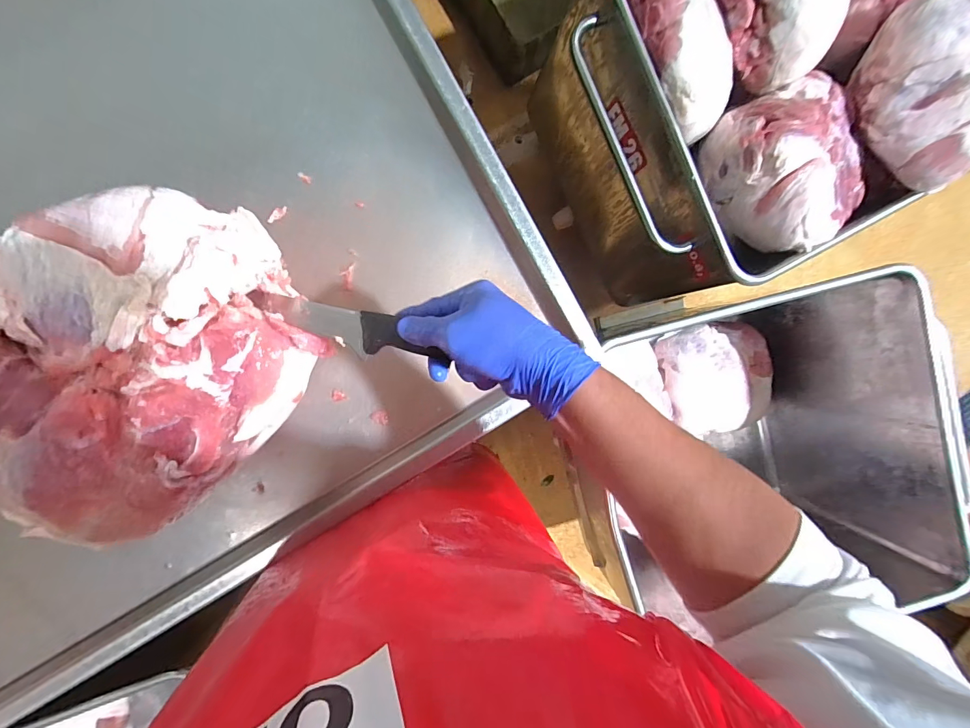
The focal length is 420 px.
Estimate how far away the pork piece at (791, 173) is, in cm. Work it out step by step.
Opposite edges: (714, 211), (856, 142)
Real size ≈ 28.0 cm
Size in the image = √((856 − 714)² + (211 − 142)²) = 158 px
Distance = focal length × real size ÷ size in the image = 420 × 28.0 ÷ 158 = 74.4 cm
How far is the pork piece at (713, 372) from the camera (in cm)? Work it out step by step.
Opposite edges: (704, 324), (735, 430)
Real size ≈ 31.1 cm
Size in the image = √((735 − 704)² + (430 − 324)²) = 110 px
Distance = focal length × real size ÷ size in the image = 420 × 31.1 ÷ 110 = 118.7 cm
